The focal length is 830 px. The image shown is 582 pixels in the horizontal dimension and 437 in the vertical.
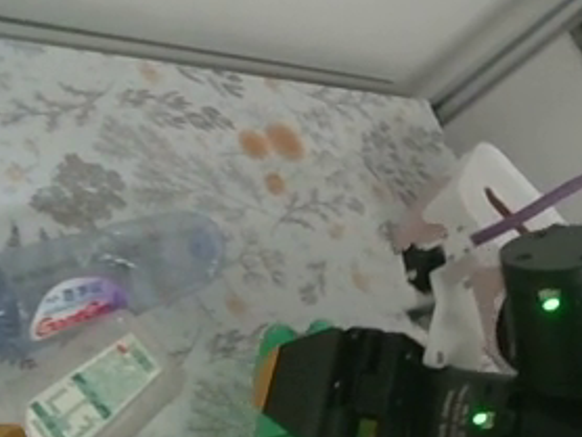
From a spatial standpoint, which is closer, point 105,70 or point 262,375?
point 262,375

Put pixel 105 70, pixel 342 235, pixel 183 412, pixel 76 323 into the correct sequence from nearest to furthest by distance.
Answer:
1. pixel 76 323
2. pixel 183 412
3. pixel 105 70
4. pixel 342 235

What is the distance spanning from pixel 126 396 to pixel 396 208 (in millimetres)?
412

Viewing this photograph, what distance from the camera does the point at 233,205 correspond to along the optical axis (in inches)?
25.00

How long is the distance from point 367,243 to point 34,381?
37.3cm

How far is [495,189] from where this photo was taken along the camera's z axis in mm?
738

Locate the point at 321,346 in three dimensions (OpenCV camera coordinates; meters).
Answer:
(0.016, 0.064, 0.427)

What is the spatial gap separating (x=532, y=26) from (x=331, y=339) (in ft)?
1.940

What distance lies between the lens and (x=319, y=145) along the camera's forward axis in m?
0.750

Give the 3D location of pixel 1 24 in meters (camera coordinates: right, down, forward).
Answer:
(-0.210, -0.141, 0.589)

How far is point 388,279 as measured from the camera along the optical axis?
2.336 ft

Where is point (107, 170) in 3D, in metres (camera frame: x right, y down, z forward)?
(-0.127, -0.034, 0.572)

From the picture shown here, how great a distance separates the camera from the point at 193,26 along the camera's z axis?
2.408ft

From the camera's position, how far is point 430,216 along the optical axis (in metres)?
0.709

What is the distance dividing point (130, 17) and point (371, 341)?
1.306 feet

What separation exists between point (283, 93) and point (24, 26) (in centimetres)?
24.8

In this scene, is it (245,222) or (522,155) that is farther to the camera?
(522,155)

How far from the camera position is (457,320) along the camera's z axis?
0.435 m

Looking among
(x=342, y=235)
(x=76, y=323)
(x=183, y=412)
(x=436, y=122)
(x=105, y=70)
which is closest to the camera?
(x=76, y=323)

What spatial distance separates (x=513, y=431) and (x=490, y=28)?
25.05 inches

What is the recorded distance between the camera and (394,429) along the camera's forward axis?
0.403 meters

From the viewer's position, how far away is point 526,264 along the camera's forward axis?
1.158ft

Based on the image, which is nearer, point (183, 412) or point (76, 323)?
point (76, 323)
